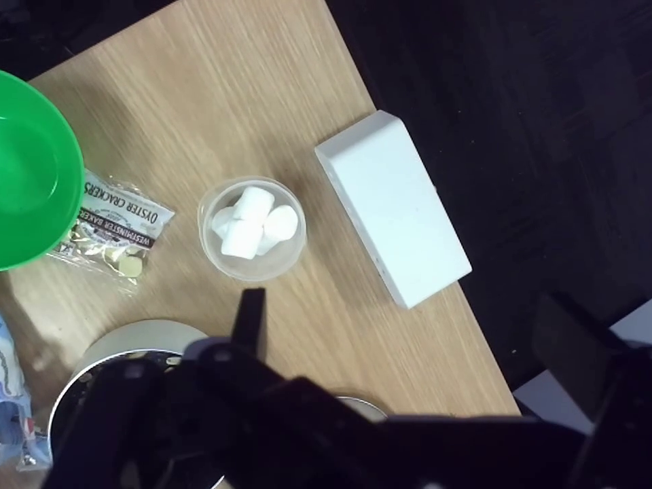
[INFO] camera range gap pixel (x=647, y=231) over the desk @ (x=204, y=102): 1.13 metres
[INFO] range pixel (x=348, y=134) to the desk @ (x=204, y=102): 0.14 metres
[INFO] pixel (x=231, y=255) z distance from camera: 0.44 metres
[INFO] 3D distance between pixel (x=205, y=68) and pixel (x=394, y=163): 0.19 metres
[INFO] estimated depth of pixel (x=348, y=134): 0.48 metres
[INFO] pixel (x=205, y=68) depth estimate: 0.46 metres
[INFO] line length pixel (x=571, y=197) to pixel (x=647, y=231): 0.31 metres
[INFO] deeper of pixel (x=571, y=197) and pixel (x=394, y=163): pixel (x=571, y=197)
